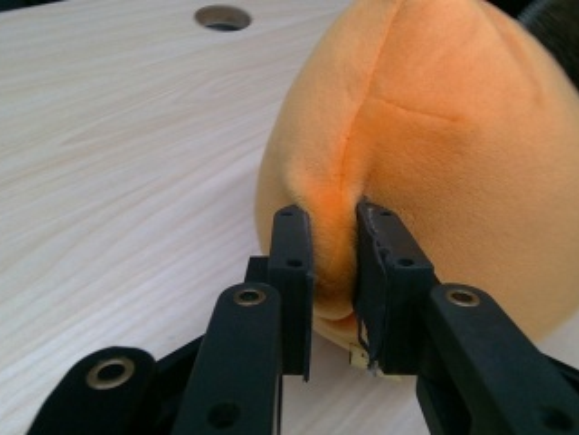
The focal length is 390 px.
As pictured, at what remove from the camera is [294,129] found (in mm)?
116

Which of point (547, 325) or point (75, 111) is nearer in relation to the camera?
point (547, 325)

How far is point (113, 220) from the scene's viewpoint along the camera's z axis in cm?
20.2

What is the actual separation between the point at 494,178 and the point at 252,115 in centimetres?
19.0

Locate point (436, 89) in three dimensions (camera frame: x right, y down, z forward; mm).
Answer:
(39, -34, 104)

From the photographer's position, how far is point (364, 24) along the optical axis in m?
0.111

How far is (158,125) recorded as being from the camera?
25.0cm

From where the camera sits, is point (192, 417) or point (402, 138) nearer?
point (192, 417)

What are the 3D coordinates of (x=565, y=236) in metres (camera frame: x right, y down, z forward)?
(0.087, 0.006, 0.120)

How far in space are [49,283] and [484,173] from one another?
0.180 m

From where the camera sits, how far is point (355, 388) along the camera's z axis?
0.534ft

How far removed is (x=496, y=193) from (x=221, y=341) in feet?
0.271

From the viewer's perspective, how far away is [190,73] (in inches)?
11.42

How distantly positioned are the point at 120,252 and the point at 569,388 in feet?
0.602

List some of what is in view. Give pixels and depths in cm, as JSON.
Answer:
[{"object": "plush", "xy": [456, 154], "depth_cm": 10.3}]

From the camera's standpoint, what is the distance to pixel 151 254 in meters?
0.192

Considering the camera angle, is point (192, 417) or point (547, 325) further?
point (547, 325)

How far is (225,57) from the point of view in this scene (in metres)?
0.308
